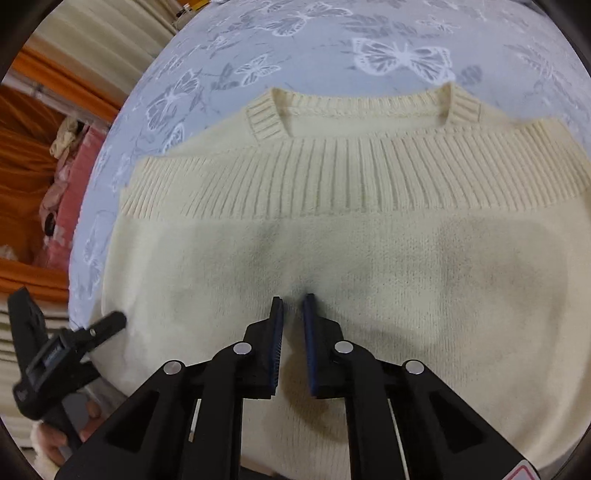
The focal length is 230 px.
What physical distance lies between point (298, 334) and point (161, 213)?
0.146 meters

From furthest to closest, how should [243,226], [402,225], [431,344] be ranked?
[243,226], [402,225], [431,344]

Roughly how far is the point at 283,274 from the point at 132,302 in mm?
146

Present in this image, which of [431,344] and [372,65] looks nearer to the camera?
[431,344]

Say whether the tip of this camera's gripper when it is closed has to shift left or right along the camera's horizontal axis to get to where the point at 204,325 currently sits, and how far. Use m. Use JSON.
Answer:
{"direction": "left", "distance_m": 0.059}

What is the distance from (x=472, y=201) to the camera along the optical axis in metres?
0.100

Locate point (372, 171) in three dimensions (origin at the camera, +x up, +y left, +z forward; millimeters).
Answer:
(46, -45, 126)

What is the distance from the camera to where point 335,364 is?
73mm

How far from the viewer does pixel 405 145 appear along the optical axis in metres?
0.125

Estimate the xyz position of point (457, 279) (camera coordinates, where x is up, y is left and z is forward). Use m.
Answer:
(-0.015, -0.081, 0.095)

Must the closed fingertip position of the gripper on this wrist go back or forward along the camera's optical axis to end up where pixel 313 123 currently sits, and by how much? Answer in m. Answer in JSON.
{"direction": "forward", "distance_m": 0.026}

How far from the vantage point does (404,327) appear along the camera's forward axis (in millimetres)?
98

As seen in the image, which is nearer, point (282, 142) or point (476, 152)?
point (476, 152)

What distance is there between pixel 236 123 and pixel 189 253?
115mm

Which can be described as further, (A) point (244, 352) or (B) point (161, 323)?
(B) point (161, 323)

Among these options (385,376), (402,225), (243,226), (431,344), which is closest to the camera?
(385,376)

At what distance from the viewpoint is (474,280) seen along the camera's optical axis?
0.299 ft

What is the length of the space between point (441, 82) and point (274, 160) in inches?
6.65

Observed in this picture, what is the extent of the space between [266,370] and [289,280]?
5.9 cm

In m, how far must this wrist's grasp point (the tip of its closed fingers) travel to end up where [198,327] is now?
0.067

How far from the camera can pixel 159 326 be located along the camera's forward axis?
14.4 centimetres

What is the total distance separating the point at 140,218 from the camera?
17.2 cm

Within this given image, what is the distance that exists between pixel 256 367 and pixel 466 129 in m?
0.184

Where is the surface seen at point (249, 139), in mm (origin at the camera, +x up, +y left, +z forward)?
(86, 37, 164)

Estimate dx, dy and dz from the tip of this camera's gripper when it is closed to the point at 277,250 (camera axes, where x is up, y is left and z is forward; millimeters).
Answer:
(35, 12, 0)

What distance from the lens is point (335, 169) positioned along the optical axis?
13.4 cm

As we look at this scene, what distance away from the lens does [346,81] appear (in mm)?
163
